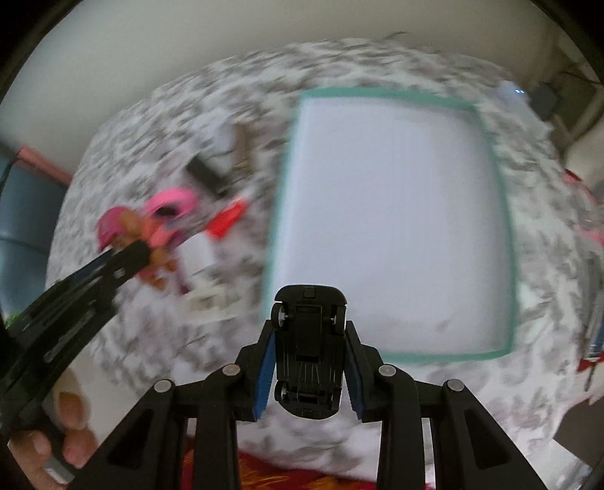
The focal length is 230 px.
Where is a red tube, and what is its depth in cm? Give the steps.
Position in the image: (227, 222)
Edges: (210, 236), (243, 199)
Size in the image = √((243 − 210)² + (236 − 199)²) = 50 px
Physical size ≈ 5.2 cm
Distance from the camera = focal length × physical size / size in the image = 230 × 5.2 / 50 = 23.9 cm
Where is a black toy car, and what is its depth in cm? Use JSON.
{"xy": [308, 347], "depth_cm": 9.7}
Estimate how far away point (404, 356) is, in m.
0.18
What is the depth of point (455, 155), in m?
0.21
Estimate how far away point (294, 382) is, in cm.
9.8
